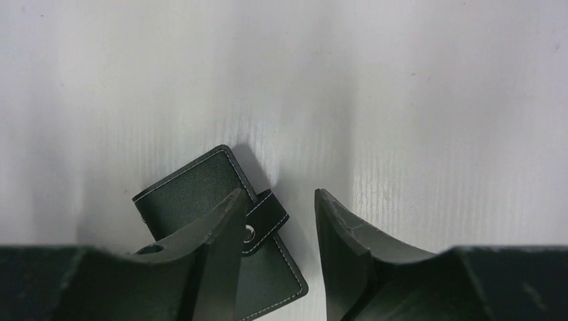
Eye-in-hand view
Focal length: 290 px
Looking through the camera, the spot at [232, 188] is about 17.8 cm away.
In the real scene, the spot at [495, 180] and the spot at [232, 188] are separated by 15.7 cm, point to point.
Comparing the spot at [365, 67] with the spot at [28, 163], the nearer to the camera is the spot at [365, 67].
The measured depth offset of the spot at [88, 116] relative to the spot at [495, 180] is 3.8 cm.
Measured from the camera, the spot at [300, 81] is 18.3 cm away.
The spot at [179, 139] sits 19.8 cm from the camera.
